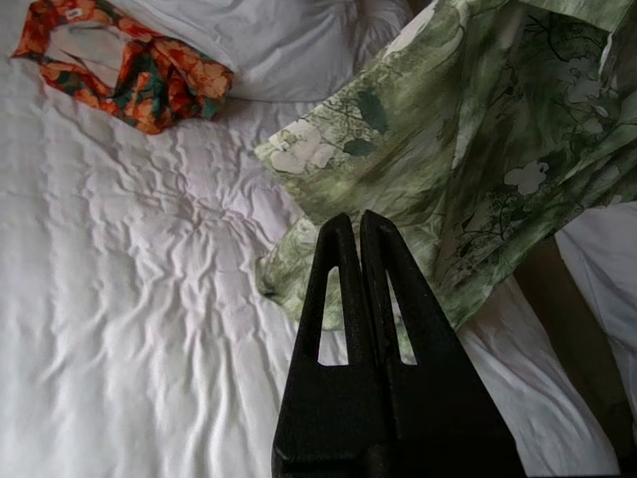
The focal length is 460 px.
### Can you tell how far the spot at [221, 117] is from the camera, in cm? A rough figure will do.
107 centimeters

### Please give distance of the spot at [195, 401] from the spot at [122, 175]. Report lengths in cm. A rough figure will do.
47 centimeters

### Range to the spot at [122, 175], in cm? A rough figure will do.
89 centimeters

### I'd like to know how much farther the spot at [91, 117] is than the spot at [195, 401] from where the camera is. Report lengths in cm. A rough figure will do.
28 centimeters

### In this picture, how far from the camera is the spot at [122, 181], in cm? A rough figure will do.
88 centimeters

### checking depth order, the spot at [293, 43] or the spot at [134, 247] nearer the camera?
the spot at [134, 247]

